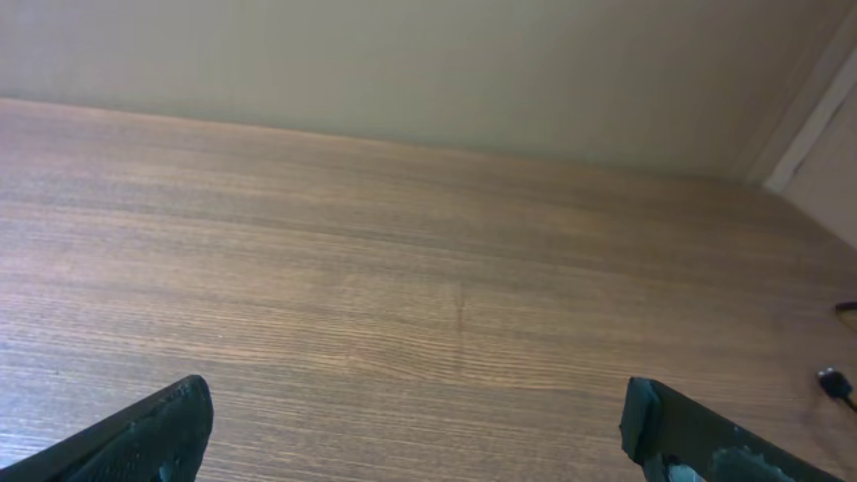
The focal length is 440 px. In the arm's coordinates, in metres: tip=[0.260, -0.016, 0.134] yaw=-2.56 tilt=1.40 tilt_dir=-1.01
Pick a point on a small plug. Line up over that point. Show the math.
Small plug: pixel (834, 383)
Going straight down, the gripper lands: below the picture
Error right in the picture ≈ 0.317 m
Error up in the picture ≈ 0.140 m
Picture right, in the arm's axes = (cos(yaw), sin(yaw)) = (cos(-2.56), sin(-2.56)) = (-0.836, -0.549)
Picture up, in the arm's axes = (-sin(yaw), cos(yaw)) = (0.549, -0.836)
Move = error right * picture right + error up * picture up = 0.317 * (-0.836, -0.549) + 0.140 * (0.549, -0.836) = (-0.188, -0.291) m
New position = tip + move = (0.260, -0.016) + (-0.188, -0.291) = (0.072, -0.307) m
Length of the move = sqrt((-0.188)^2 + (-0.291)^2) = 0.346 m
Lined up before the move (within 0.02 m)? 0.346 >= 0.02, so no
